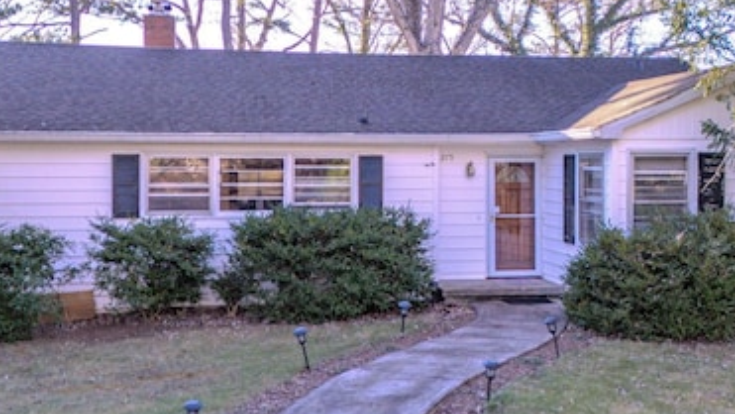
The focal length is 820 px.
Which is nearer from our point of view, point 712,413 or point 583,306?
point 712,413

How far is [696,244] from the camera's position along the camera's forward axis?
342 inches

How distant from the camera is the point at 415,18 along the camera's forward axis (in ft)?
64.2

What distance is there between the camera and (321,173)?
11.3 m

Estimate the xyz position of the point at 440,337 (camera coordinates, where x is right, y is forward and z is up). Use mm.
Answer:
(763, 8682, -1360)

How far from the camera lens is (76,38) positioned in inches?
814

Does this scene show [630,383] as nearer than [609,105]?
Yes

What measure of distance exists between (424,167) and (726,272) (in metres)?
4.32

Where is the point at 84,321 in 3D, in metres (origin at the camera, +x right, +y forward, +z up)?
(-3.60, 10.47, -1.45)

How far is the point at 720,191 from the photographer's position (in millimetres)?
10452

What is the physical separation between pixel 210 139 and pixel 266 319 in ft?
8.02

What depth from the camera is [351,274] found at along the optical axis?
32.2 feet

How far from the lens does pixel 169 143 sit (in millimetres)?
10722

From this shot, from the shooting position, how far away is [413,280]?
33.1 ft

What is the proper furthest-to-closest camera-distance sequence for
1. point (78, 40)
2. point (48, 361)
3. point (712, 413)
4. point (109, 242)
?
point (78, 40) → point (109, 242) → point (48, 361) → point (712, 413)

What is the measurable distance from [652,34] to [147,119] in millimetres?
17286

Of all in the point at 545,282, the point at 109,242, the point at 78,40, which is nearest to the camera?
the point at 109,242

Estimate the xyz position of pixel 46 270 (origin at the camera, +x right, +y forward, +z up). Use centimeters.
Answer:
(-371, 951, -73)

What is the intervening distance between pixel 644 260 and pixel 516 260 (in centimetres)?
353

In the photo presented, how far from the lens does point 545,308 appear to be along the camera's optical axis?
407 inches

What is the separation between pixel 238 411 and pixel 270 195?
5.27m

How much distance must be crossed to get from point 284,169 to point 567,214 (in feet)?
12.8

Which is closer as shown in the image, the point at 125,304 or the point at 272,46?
the point at 125,304
